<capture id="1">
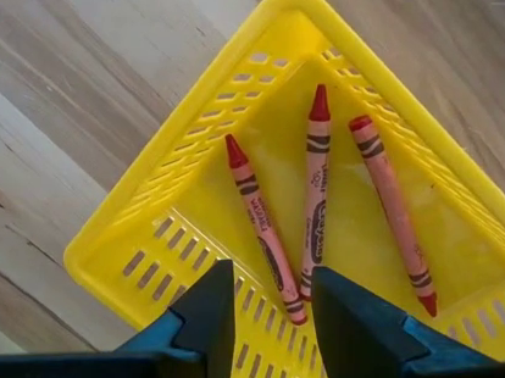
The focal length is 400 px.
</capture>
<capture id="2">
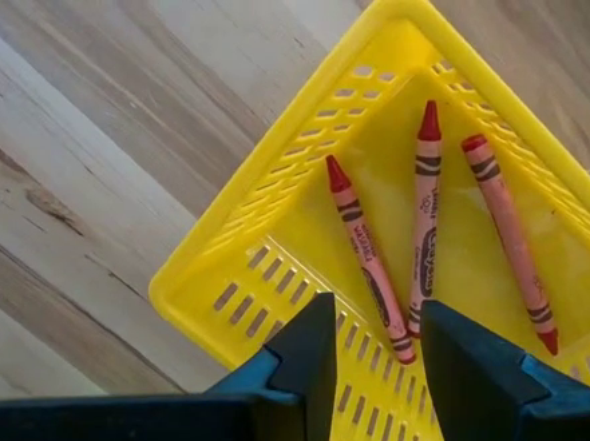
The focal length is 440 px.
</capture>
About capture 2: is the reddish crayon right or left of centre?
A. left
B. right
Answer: B
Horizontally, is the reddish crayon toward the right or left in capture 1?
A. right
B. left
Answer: A
